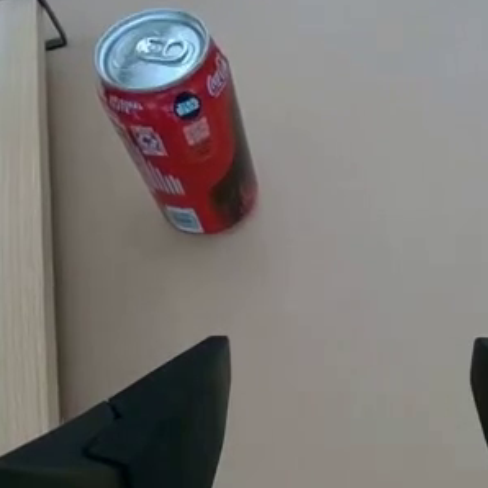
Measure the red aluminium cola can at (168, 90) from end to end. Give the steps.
Real span: about 12.2 cm
Edges: (131, 15), (235, 223)
Apparent span = sqrt((235 - 131)^2 + (223 - 15)^2) = 233 px
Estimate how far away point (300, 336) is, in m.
0.29
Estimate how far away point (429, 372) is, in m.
0.28
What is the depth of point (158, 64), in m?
0.24
